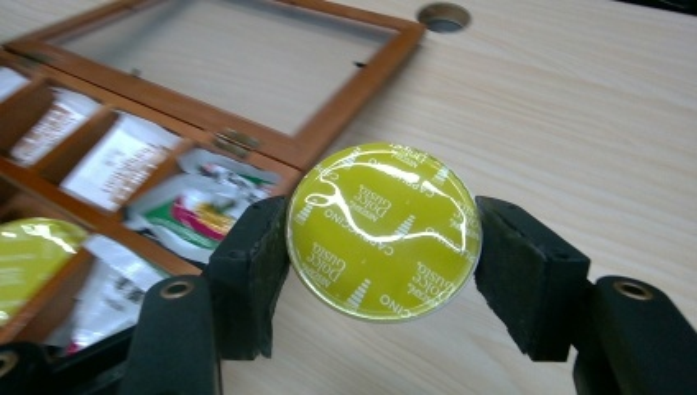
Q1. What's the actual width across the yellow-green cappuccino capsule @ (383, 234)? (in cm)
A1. 4.9 cm.

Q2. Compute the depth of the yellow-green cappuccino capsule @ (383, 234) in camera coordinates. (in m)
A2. 0.088 m.

